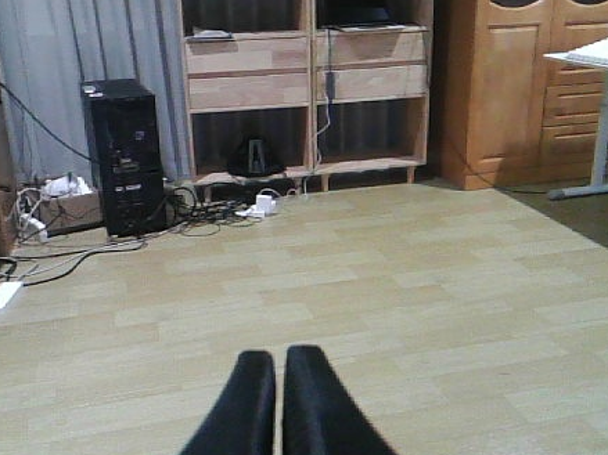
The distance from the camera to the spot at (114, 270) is 8.2 feet.
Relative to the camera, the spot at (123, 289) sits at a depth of 7.7 feet.
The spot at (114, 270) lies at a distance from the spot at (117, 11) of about 4.5 feet.
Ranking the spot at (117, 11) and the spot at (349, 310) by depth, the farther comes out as the spot at (117, 11).
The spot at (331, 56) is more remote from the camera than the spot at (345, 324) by 3.3 feet.
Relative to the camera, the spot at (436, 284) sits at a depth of 7.7 feet.
